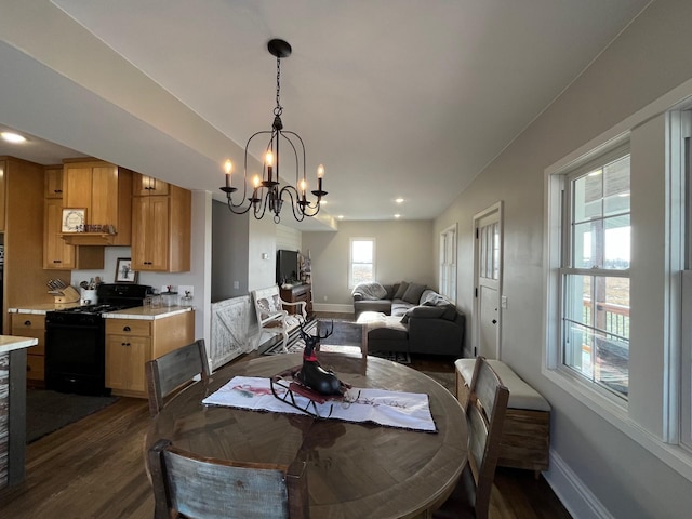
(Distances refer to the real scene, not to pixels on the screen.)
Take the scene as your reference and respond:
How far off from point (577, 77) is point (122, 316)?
417 centimetres

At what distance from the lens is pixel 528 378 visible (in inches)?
88.1

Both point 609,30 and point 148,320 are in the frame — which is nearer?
point 609,30

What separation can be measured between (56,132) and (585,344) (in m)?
3.62

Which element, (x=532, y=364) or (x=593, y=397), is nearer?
(x=593, y=397)

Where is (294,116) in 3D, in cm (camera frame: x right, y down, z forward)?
(-39, -109, 217)

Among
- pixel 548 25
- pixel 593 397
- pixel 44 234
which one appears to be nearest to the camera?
pixel 548 25

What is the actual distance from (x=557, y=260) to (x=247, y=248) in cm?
387

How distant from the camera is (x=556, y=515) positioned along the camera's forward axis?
166 cm

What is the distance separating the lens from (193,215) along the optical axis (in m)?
3.46

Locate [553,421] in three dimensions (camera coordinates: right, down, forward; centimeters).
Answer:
(138, 108, 191)

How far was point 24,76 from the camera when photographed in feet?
4.28

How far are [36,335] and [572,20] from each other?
5.08 meters

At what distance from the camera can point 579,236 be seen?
1875 millimetres

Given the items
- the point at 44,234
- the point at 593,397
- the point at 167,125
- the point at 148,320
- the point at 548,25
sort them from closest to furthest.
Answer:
1. the point at 548,25
2. the point at 593,397
3. the point at 167,125
4. the point at 148,320
5. the point at 44,234

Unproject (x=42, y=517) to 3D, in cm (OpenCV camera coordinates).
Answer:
(-169, 144, 159)

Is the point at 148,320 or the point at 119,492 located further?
the point at 148,320

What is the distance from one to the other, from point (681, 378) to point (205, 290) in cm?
380

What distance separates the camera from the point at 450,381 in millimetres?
3559

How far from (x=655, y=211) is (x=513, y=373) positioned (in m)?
1.64

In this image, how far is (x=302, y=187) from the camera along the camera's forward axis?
5.90ft

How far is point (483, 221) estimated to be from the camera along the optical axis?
3631 millimetres

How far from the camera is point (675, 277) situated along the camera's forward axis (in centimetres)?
114
